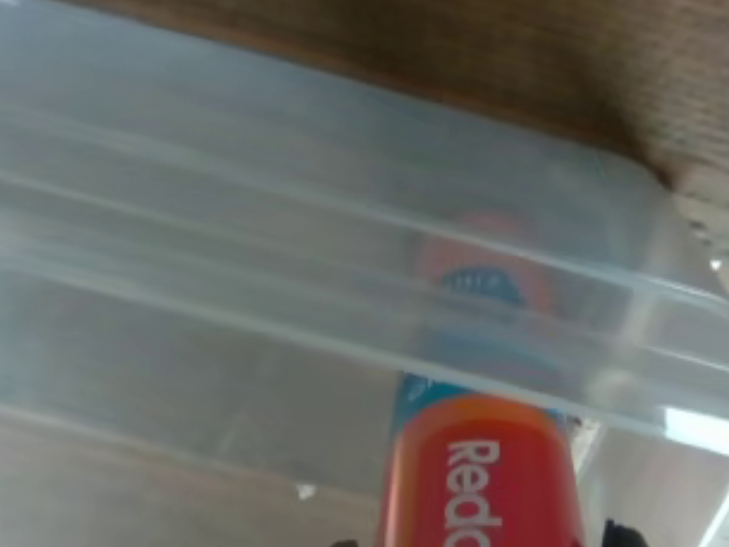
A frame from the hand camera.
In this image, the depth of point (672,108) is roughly 154 millimetres.
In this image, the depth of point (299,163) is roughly 172 millimetres.
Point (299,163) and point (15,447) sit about 127 millimetres from each other.
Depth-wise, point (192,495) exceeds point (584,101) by 70 millimetres.
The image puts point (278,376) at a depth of 202 millimetres.
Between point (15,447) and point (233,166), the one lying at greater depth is point (15,447).
